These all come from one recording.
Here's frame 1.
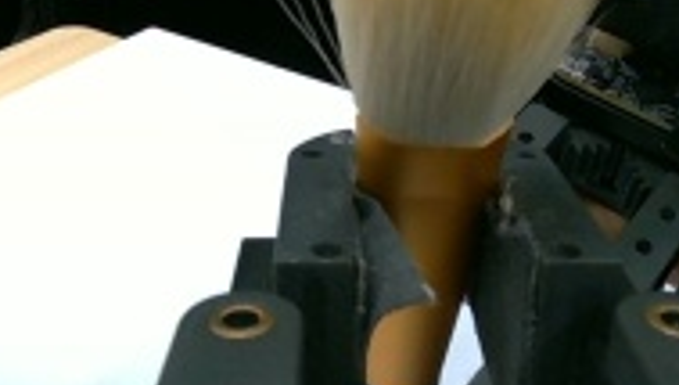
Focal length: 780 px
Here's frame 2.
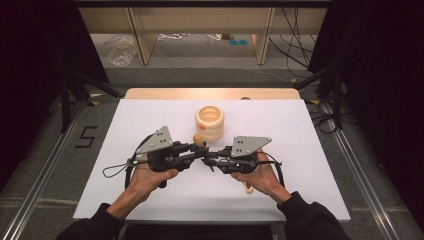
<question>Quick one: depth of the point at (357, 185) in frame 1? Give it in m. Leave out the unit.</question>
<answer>0.093</answer>
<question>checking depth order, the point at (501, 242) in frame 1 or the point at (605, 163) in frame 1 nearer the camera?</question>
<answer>point at (501, 242) in frame 1</answer>
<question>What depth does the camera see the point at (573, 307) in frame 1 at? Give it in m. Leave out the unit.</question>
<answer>0.076</answer>
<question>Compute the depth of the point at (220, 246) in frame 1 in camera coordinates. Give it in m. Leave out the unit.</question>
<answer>0.430</answer>
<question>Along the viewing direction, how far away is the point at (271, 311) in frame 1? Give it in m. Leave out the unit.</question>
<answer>0.070</answer>
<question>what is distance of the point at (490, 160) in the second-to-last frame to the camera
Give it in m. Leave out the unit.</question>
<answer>0.089</answer>
